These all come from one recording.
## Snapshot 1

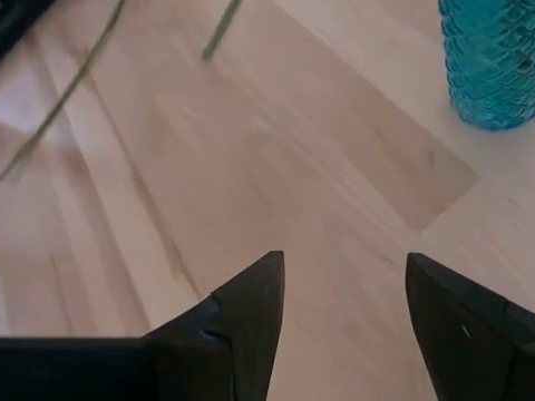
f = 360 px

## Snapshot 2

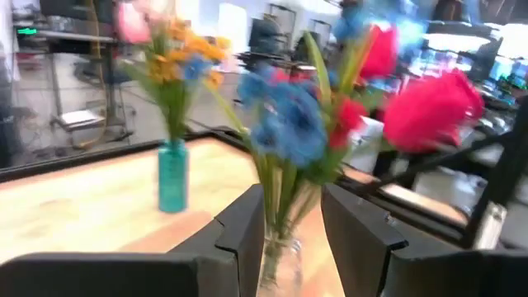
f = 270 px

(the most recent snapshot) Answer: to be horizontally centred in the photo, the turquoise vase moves right.
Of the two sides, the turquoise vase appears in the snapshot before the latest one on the right.
